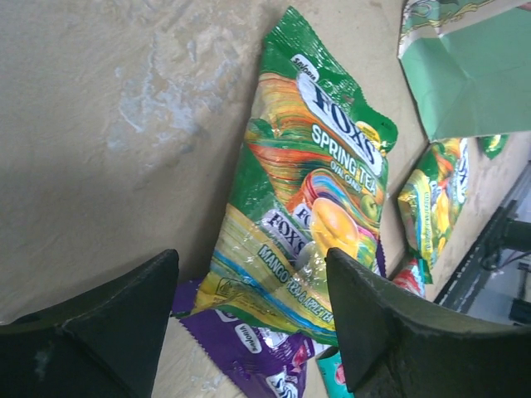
- the purple candy packet at pixel x=262, y=360 sideways correction: right by 0.4 centimetres
